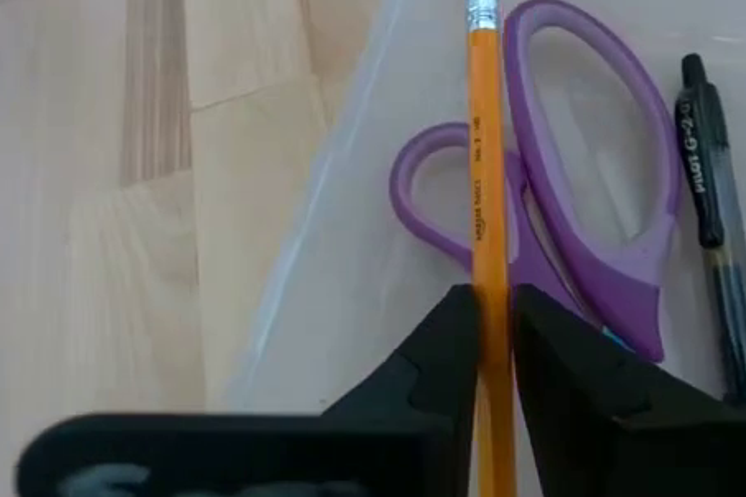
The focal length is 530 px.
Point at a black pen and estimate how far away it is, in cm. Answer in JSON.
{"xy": [720, 236], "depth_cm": 12.8}
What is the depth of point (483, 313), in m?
0.102
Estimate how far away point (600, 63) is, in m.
0.160
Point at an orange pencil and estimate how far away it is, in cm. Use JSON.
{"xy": [483, 162], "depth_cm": 11.2}
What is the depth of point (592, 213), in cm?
14.2
